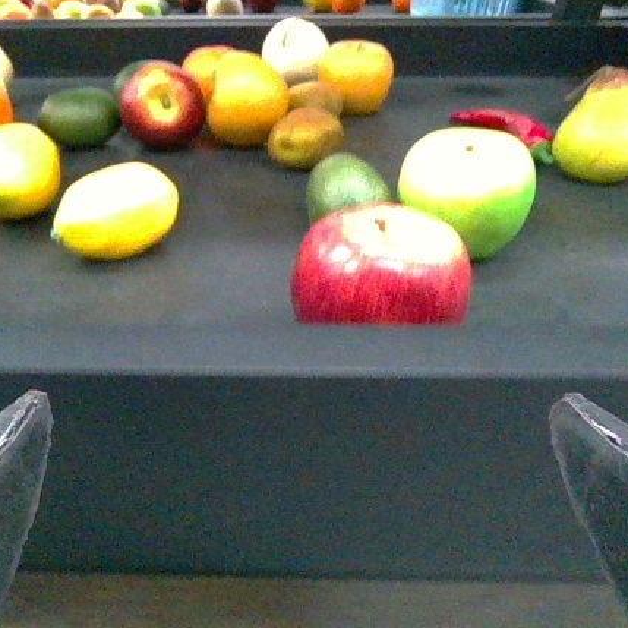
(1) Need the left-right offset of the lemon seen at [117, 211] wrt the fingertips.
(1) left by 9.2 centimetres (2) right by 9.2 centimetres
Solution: (1)
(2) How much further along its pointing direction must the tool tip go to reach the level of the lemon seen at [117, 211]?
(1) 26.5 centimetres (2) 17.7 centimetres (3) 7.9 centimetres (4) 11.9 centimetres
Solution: (1)
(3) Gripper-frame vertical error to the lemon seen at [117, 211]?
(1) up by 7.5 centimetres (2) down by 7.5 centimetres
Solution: (2)
